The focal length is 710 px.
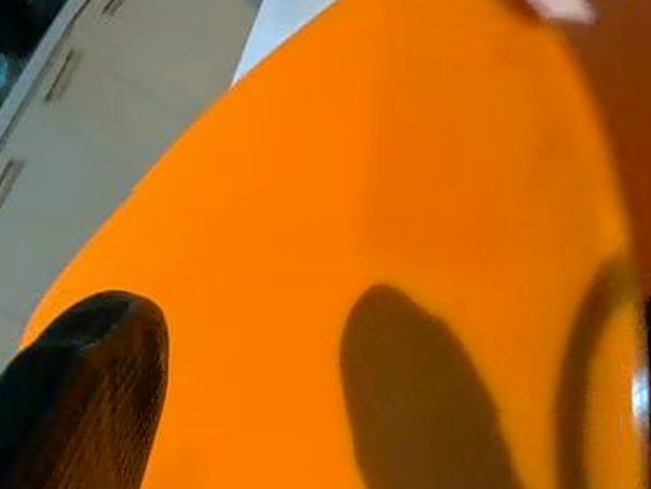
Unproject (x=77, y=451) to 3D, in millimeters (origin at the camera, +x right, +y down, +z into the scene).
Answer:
(-24, 20, 67)

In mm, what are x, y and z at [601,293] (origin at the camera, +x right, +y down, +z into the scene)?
(33, 6, 83)

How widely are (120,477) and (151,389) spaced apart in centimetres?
1.6

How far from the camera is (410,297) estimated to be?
0.416ft

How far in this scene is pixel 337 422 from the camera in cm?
13.1

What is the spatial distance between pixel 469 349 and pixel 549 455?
2.7 centimetres

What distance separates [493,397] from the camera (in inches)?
3.95

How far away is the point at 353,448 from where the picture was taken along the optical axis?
0.12 m

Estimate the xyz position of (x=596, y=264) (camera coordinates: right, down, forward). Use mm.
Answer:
(33, 2, 85)

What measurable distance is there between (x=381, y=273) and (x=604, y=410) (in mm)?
63

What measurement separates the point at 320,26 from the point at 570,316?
0.336ft

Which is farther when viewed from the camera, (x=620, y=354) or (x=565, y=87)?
(x=565, y=87)

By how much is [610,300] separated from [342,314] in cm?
6.8

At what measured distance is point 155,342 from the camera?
96mm

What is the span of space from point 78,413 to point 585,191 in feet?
0.21

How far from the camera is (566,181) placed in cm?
9.4

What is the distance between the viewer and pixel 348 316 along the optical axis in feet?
0.46

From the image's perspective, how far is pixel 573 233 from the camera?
9.0 centimetres

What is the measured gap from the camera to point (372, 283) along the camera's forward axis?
13.7 centimetres
